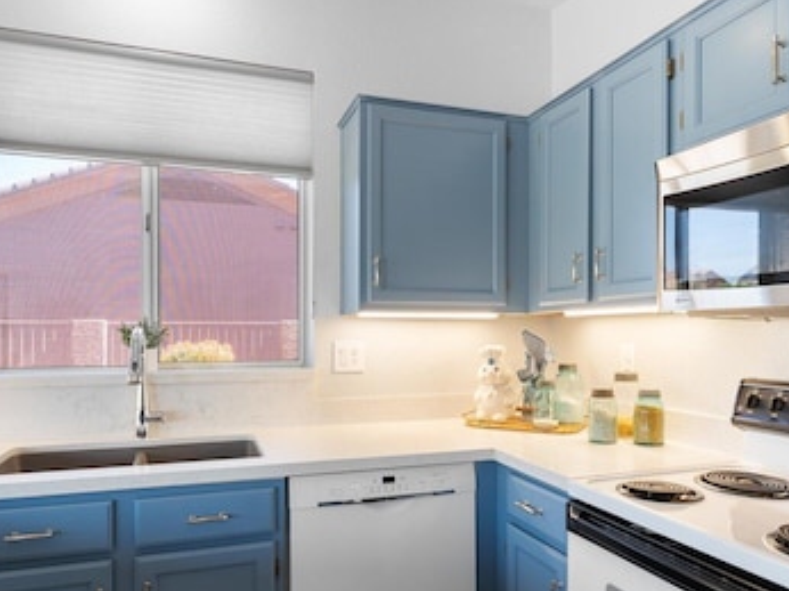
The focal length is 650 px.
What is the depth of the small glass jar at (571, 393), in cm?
252.9
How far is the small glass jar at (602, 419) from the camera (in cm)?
217.8
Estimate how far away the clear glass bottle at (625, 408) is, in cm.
236.3
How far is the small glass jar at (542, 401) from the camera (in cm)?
253.2
